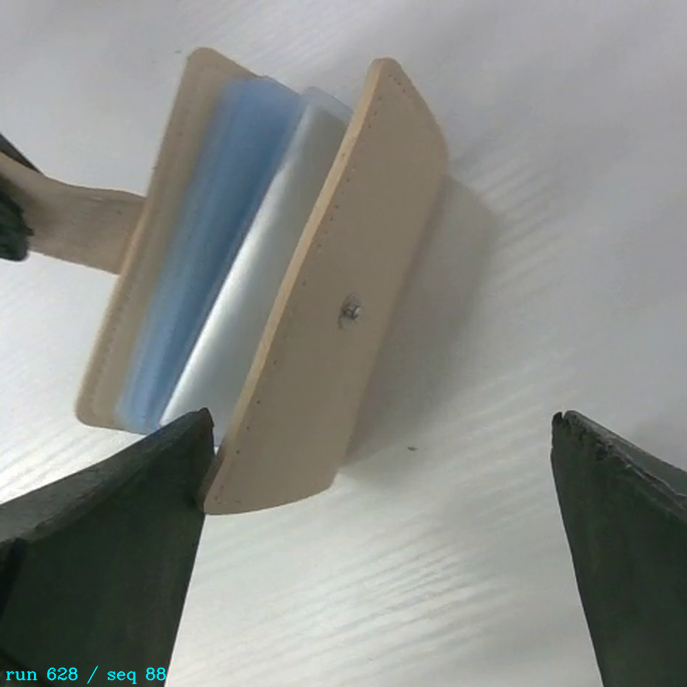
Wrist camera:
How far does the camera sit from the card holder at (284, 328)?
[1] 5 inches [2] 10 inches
1
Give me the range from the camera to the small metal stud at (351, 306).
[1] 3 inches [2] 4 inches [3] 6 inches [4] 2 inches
3
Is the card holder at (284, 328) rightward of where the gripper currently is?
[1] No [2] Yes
1
